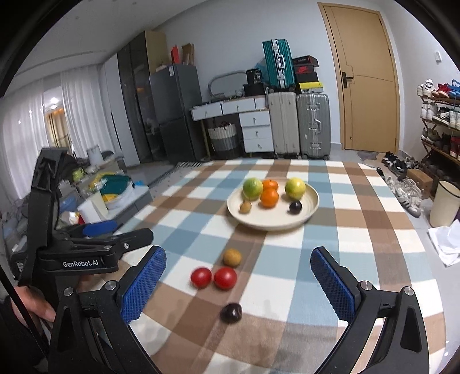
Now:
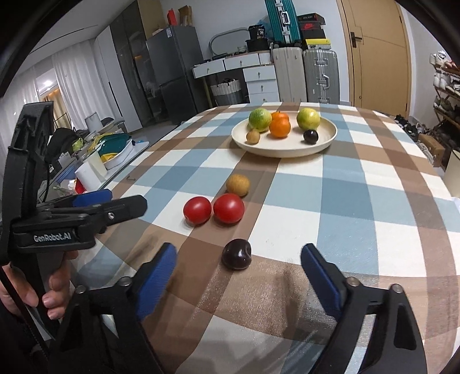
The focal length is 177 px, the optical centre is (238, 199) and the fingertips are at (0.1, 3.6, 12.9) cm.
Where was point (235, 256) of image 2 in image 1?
[230, 315]
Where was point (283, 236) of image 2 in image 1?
[266, 299]
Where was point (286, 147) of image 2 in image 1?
[273, 221]
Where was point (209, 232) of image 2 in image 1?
[210, 293]
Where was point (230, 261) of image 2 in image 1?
[227, 317]
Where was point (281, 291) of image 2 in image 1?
[264, 338]
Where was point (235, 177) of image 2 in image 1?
[230, 252]
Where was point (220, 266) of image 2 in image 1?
[219, 319]
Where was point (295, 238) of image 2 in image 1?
[275, 301]
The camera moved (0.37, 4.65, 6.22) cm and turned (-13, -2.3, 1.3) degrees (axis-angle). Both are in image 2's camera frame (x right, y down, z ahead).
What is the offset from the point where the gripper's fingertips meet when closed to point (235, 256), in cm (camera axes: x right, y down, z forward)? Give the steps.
In image 1: (230, 315)
Lens distortion: too large to triangulate
Depth by eye ≈ 14.3 cm
Right of the camera ≈ -0.2 cm
Down from the camera ≈ 4.8 cm
Offset = (right, down, depth) - fingertips = (-0.2, 4.8, 14.3) - (0.1, 3.6, 12.9) = (-0.3, 1.2, 1.4) cm
Between the fingers? maybe
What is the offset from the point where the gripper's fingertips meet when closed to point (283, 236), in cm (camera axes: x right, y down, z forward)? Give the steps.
In image 1: (266, 299)
Lens distortion: too large to triangulate
Depth by eye ≈ 17.1 cm
Right of the camera ≈ 4.6 cm
Down from the camera ≈ 3.7 cm
Offset = (right, down, depth) - fingertips = (4.6, 3.7, 17.1) - (0.1, 3.6, 12.9) = (4.5, 0.1, 4.2) cm
Between the fingers? no
